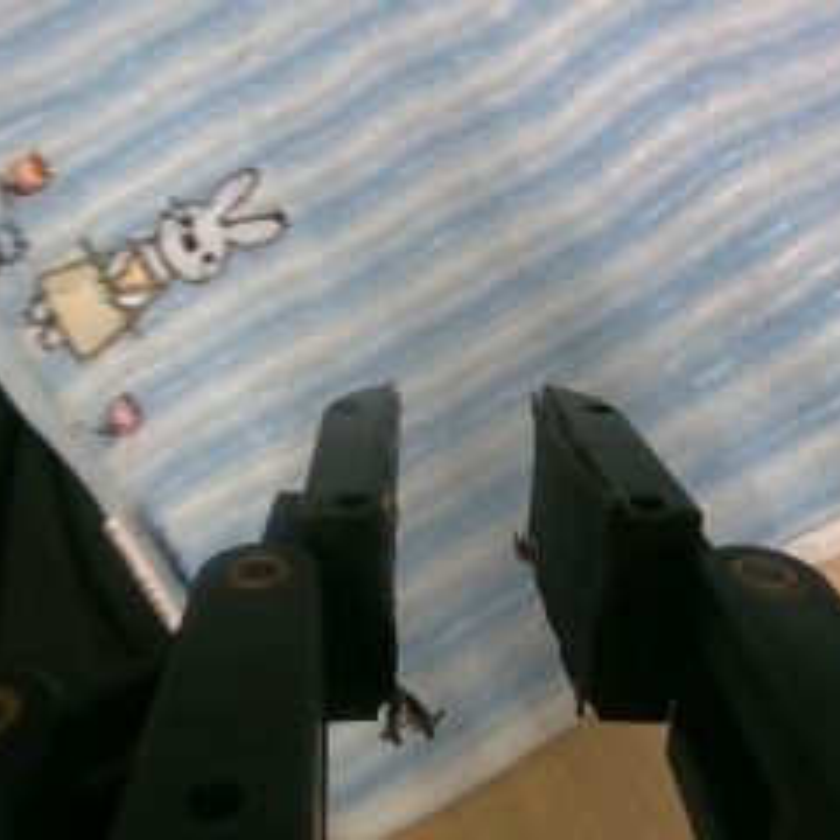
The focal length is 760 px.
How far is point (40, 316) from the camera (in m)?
0.173
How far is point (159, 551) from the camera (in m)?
0.164
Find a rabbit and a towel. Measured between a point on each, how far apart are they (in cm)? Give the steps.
Rabbit: at (99, 288), depth ≈ 17.2 cm
Towel: at (754, 218), depth ≈ 17.6 cm
Gap across the image ≈ 15.1 cm
Depth gap = 17.6 - 17.2 = 0.4 cm
Distance = sqrt(gap across the image^2 + depth gap^2) = sqrt(15.1^2 + 0.4^2) = 15.1 cm
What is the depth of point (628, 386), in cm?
16.9
